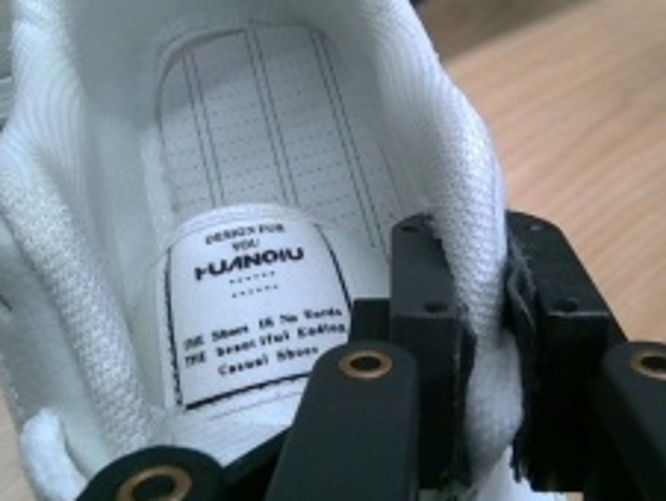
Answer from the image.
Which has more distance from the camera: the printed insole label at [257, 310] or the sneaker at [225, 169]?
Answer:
The sneaker sits farther back.
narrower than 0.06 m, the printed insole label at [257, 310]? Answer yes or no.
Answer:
Yes.
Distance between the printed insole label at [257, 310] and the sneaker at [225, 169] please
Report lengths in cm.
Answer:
Roughly 5.0 cm.
